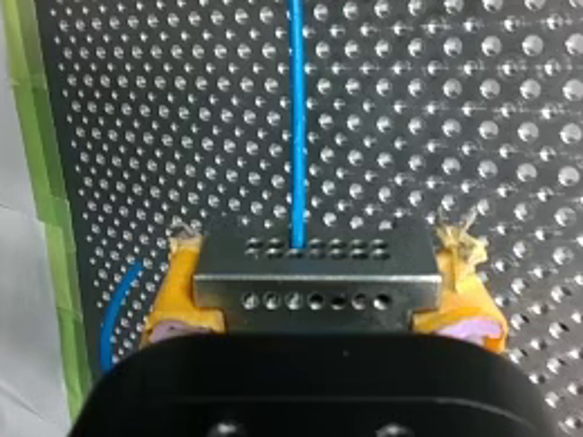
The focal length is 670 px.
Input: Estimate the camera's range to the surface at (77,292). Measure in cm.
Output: 62.0 cm
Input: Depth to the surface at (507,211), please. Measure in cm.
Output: 34.4 cm
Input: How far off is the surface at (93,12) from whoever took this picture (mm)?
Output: 500 mm
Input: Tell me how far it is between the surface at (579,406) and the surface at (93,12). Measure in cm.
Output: 41.6 cm
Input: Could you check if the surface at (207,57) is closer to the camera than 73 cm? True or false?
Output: true
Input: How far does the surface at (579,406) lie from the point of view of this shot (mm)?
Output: 348 mm
